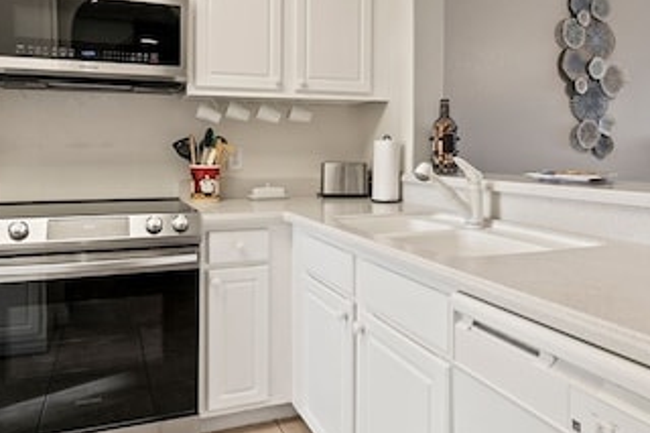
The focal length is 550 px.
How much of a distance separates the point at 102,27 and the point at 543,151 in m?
2.53

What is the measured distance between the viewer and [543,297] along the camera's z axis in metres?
0.97

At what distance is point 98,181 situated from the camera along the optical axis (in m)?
2.56

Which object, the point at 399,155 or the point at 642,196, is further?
the point at 399,155

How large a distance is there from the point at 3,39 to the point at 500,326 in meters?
1.98

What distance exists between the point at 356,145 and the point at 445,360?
1888 millimetres

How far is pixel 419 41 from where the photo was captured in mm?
2516

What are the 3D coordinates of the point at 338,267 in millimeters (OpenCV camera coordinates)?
(44, 157, 1844)

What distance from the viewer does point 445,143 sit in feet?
7.93

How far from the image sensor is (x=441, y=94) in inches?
103

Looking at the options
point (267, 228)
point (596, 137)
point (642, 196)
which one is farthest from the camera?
point (596, 137)

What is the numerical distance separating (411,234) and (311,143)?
114cm

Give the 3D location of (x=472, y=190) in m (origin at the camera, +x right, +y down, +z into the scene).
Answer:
(0.52, -0.10, 1.94)

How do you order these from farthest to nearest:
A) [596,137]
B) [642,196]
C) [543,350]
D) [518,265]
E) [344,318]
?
[596,137], [344,318], [642,196], [518,265], [543,350]

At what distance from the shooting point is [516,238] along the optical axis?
1752 mm

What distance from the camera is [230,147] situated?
2.74 meters

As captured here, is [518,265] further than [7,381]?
No

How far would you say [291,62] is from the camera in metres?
2.53

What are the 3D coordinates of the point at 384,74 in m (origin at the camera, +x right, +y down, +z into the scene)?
(0.30, -0.72, 2.70)

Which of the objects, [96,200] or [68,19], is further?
[96,200]

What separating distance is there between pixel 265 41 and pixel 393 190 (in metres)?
0.90

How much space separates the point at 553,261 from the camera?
1282 millimetres

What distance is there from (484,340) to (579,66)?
282cm
